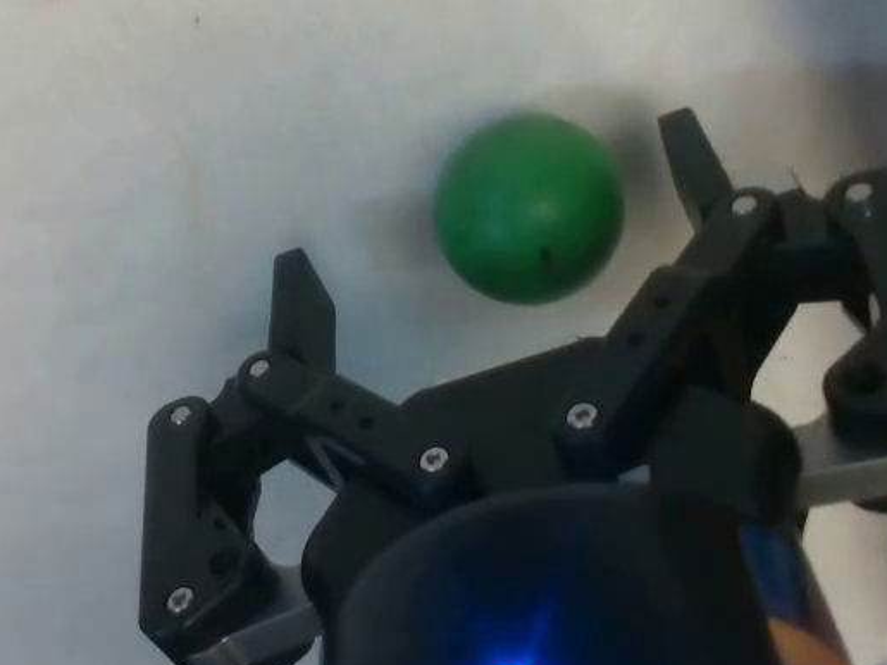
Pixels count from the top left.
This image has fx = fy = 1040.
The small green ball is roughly 42 millimeters across.
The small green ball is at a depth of 224 millimeters.
